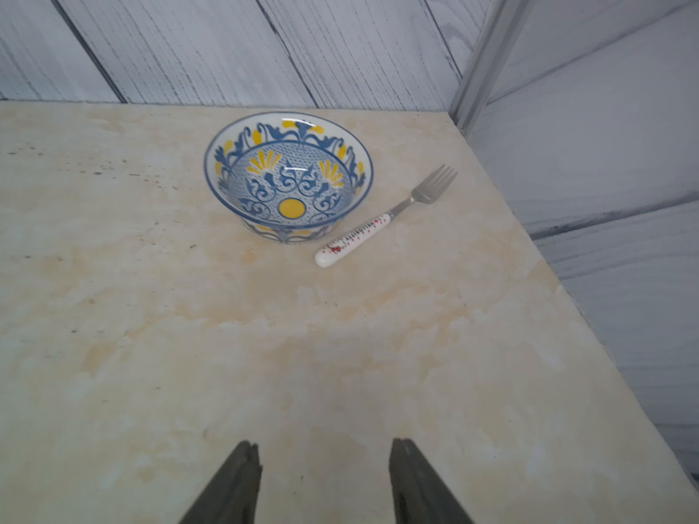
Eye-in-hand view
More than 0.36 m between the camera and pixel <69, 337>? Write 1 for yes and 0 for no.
0

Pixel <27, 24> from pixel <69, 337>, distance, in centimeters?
Approx. 30.5 cm.

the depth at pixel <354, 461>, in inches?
Approx. 6.2 in.

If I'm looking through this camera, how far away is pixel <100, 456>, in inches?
Approx. 5.4 in.

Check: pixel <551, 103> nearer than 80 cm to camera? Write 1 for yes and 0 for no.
1

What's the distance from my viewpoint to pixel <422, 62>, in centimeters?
Approx. 37.4 cm.

